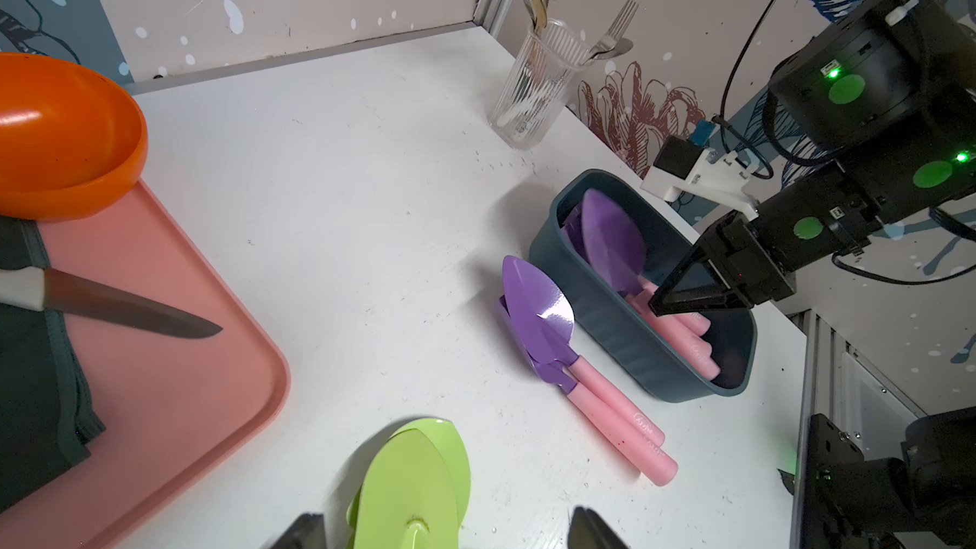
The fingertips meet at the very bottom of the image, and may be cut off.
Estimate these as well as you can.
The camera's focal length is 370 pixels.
**What is the lateral distance, with direction, from the gripper tips to the knife @ (119, 308), in centimetres?**
21.2 to the left

**fingertips to the knife @ (119, 308), forward component along the gripper's axis only, in centimetres?**
15.1

